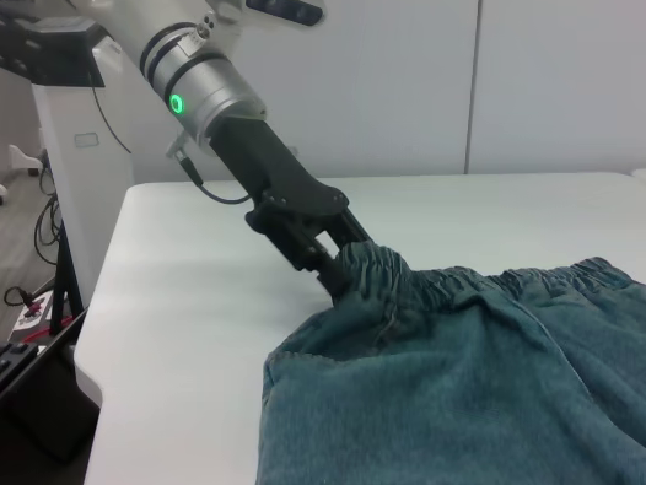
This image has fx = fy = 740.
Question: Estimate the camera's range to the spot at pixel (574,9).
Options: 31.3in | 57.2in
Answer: 31.3in

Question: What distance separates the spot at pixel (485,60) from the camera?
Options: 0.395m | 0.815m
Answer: 0.815m

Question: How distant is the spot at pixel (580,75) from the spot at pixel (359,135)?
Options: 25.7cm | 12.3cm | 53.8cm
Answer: 25.7cm

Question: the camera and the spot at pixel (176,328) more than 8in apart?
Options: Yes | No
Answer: Yes

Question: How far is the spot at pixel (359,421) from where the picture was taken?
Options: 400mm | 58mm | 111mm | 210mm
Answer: 400mm

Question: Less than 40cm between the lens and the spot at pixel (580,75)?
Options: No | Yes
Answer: No

